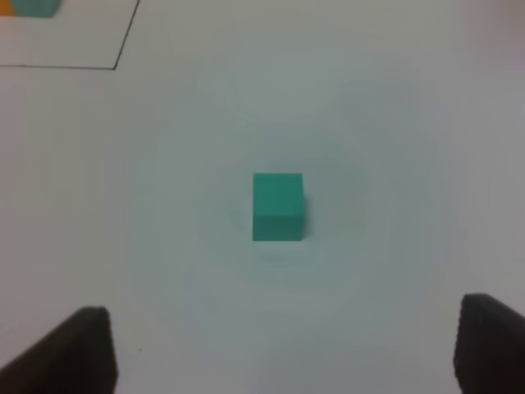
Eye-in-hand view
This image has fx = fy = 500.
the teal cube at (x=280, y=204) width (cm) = 4.0
